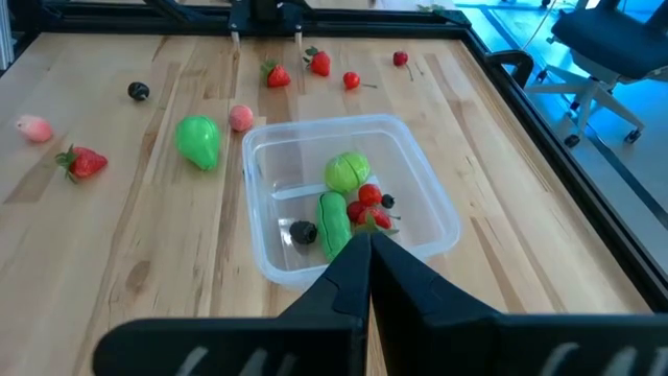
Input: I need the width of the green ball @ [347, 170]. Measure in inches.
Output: 2.0 inches.
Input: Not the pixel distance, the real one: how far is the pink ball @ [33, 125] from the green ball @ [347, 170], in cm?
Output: 35.5 centimetres.
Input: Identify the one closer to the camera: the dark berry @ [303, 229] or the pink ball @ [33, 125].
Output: The dark berry.
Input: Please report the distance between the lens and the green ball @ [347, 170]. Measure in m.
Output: 0.358 metres.
